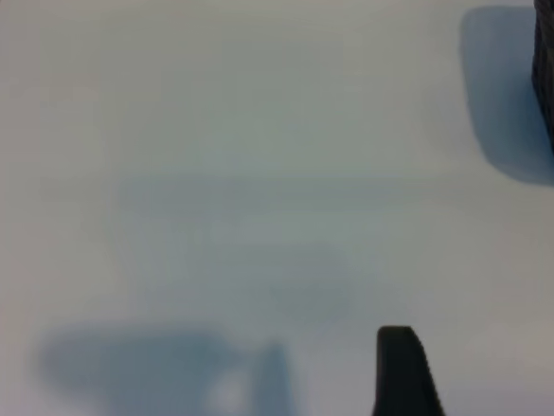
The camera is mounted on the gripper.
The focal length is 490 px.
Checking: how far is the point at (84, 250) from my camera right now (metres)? About 0.285 m.
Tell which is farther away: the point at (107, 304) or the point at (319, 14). The point at (319, 14) is farther.
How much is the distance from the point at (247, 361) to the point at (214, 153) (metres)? Straight line: 0.135 m.
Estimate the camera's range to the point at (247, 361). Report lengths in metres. Estimated at 0.254 m.
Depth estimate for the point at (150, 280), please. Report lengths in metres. I'd say 0.276 m.
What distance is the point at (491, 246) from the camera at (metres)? That's 0.287 m.
